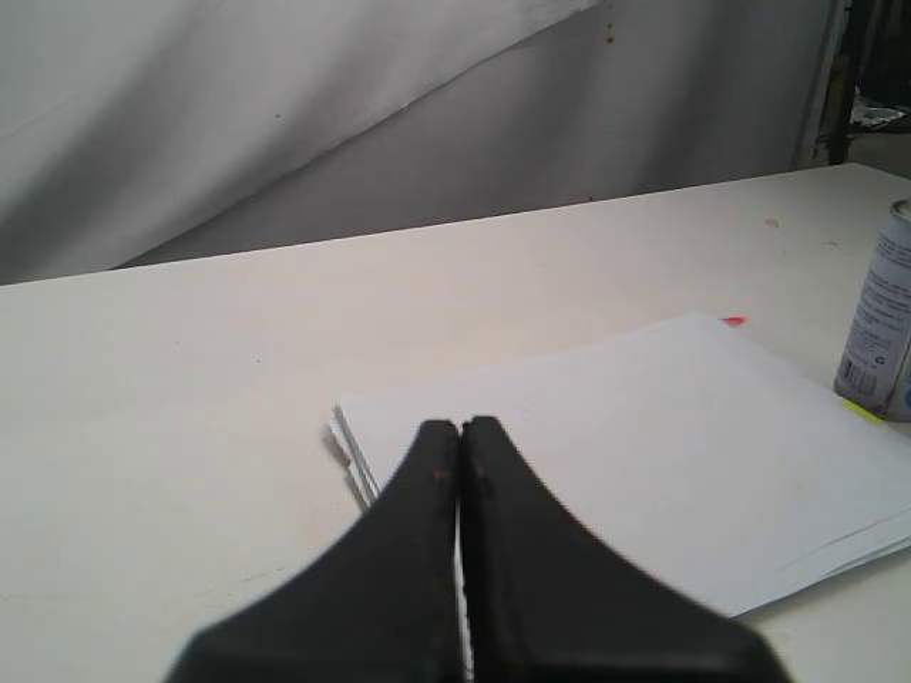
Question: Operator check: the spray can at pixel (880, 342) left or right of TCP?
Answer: right

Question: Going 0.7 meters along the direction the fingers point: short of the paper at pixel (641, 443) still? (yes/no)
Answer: no

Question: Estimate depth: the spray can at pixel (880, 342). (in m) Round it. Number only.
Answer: 0.45

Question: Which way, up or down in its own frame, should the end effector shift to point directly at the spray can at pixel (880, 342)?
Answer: down

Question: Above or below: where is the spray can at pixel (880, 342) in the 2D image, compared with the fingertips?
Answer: above

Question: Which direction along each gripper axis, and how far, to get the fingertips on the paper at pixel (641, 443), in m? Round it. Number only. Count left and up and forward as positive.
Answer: [-0.11, -0.16, 0.27]

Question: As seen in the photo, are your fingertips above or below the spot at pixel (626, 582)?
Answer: above

